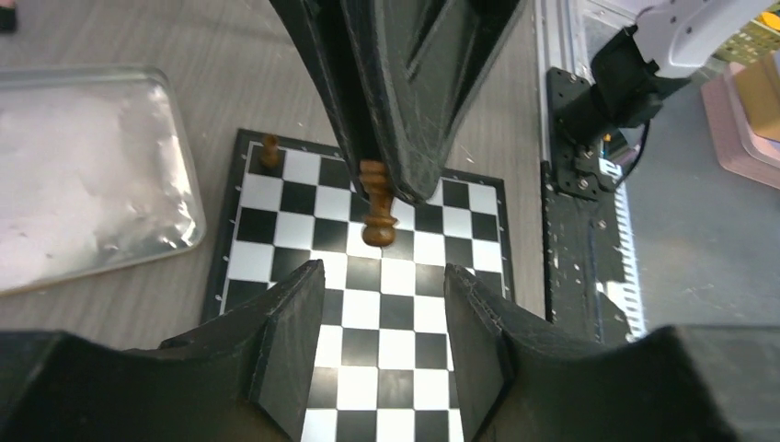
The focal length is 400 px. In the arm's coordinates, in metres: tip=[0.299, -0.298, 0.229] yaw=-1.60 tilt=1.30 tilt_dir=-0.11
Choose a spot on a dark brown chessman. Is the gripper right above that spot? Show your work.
Dark brown chessman: at (377, 230)
Spot straight below the gripper: (381, 271)
Gap right in the picture ≈ -0.009 m
Gap up in the picture ≈ 0.005 m
Picture right, in the arm's axes = (cos(yaw), sin(yaw)) = (cos(-1.60), sin(-1.60)) = (-0.029, -1.000)
Picture up, in the arm's axes = (-sin(yaw), cos(yaw)) = (1.000, -0.029)
Move = gap right × picture right + gap up × picture up = -0.009 × (-0.029, -1.000) + 0.005 × (1.000, -0.029) = (0.005, 0.009) m
Target = tip + move = (0.299, -0.298) + (0.005, 0.009) = (0.304, -0.289) m
Length of the move = √(0.005² + 0.009²) = 0.010 m
Lined up (within 0.02 m)? 0.010 < 0.02, so yes
